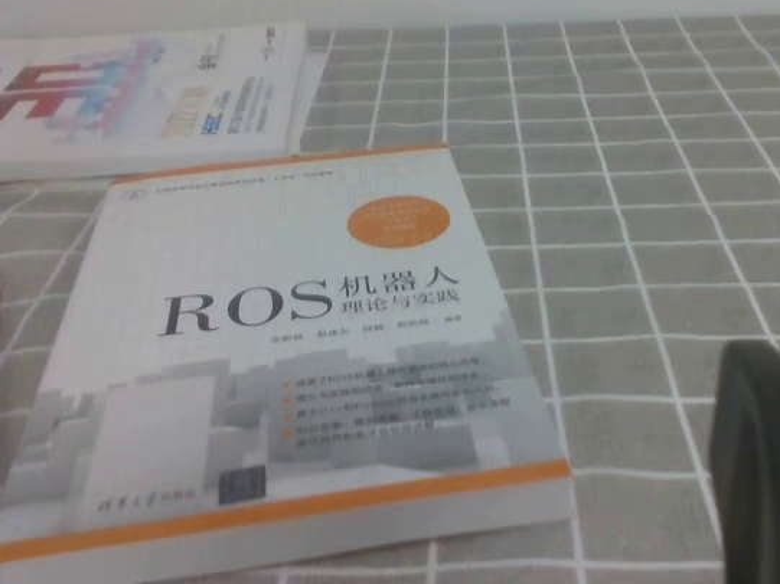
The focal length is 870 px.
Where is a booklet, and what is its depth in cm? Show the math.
Location: (290, 374)
Opposite edges: (38, 393), (514, 327)
Apparent span = sqrt((514 - 38)^2 + (393 - 327)^2) = 481 px
Real span: about 18.1 cm
Depth = focal length * real span / apparent span = 870 * 18.1 / 481 = 32.7 cm
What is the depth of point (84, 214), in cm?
48.3
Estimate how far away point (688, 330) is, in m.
0.381
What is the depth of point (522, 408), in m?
0.311
